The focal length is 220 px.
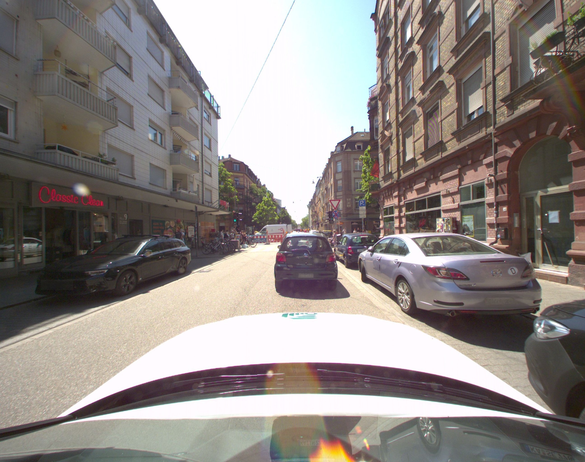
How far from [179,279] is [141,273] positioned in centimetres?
139

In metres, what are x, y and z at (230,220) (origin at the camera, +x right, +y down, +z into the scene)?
(-15.80, -2.20, 51.98)

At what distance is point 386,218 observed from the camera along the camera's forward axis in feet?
55.5

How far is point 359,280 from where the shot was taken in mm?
6750

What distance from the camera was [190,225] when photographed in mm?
19550

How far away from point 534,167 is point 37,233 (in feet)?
59.5

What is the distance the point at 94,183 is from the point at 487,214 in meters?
15.1

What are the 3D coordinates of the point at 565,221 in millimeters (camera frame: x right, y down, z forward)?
(6584, -199, 5362)

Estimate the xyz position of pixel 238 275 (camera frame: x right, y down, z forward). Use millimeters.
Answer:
(-2052, 1606, 7757)

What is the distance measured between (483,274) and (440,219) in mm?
7051

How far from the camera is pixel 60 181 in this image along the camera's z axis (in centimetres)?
839

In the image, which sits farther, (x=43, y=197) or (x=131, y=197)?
(x=131, y=197)

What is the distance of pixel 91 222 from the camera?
38.9 feet

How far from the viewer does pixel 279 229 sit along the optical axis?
38.0 m

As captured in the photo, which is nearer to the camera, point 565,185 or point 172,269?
point 565,185

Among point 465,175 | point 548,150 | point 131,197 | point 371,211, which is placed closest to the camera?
point 548,150

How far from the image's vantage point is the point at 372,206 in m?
39.8

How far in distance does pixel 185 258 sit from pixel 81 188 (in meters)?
5.83

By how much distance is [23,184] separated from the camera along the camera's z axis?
769 cm

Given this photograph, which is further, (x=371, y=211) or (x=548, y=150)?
(x=371, y=211)

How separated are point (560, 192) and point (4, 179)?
53.4 ft

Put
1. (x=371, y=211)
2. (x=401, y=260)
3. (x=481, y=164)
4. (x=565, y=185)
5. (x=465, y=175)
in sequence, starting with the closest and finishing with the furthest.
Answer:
1. (x=401, y=260)
2. (x=565, y=185)
3. (x=481, y=164)
4. (x=465, y=175)
5. (x=371, y=211)

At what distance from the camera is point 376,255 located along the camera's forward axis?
5.41 m
